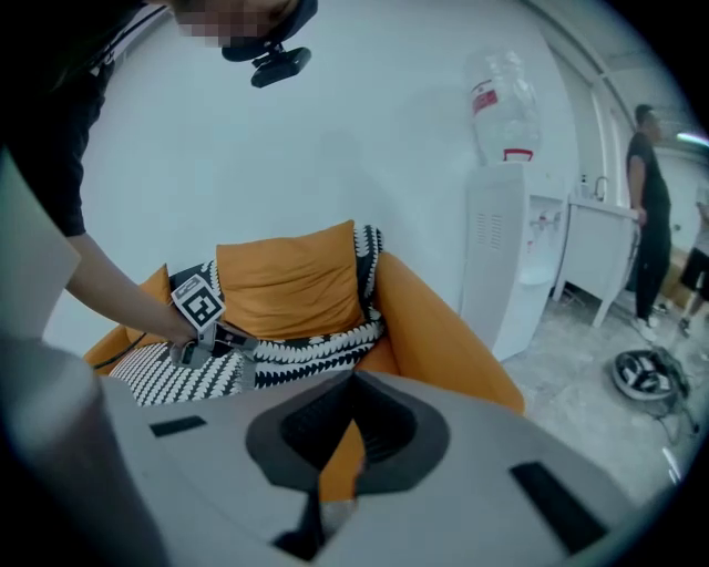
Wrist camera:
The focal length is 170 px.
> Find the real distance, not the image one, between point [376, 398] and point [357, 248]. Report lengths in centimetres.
about 56.7 cm
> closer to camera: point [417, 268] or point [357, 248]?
point [357, 248]
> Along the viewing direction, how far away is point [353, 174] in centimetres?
about 57.5 cm
